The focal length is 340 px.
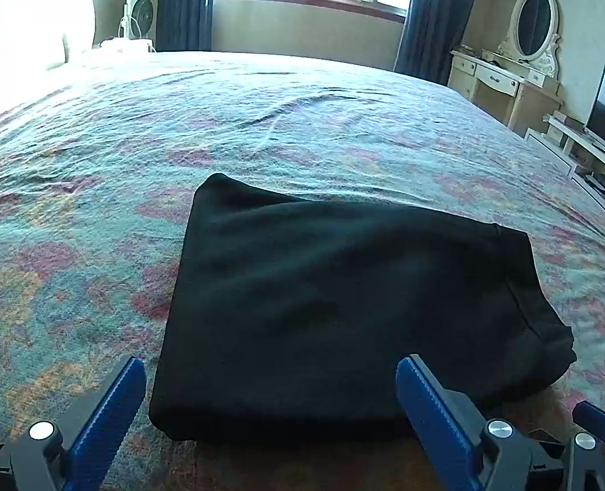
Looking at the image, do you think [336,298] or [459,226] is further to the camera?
[459,226]

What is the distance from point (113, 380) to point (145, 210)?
287 millimetres

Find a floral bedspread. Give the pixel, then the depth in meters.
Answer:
(46, 205), 0.327 meters

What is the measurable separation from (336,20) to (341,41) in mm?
228

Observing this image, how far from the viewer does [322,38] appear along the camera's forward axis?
289.1 centimetres

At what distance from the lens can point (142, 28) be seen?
2230 millimetres

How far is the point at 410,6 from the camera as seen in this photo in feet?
8.370

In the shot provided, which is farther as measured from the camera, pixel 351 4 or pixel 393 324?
pixel 351 4

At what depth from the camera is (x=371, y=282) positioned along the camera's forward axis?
0.233 metres

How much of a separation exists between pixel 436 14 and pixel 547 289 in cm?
329.9

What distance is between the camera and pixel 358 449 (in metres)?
0.178

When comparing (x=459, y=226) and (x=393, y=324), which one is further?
(x=459, y=226)

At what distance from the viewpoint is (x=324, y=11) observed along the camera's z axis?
107.95 inches

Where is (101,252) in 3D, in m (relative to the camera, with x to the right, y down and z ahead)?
(-0.184, 0.004, 0.276)

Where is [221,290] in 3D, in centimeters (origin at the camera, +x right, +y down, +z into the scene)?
(-5.2, 2.9, 21.5)

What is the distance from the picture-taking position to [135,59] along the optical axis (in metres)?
1.212

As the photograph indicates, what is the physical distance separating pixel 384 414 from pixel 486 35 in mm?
3762

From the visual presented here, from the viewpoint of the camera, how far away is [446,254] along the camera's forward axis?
0.262 meters
